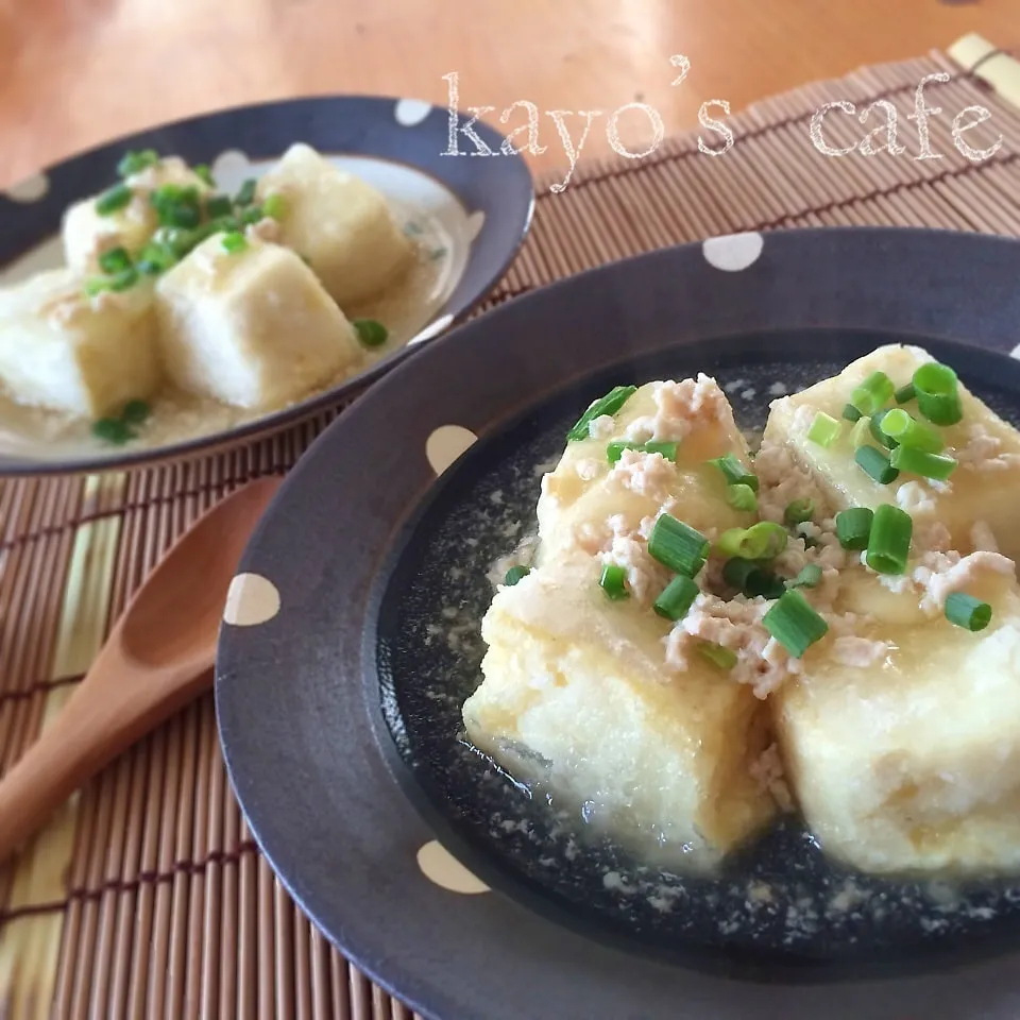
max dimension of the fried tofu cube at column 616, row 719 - 5.8 centimeters.
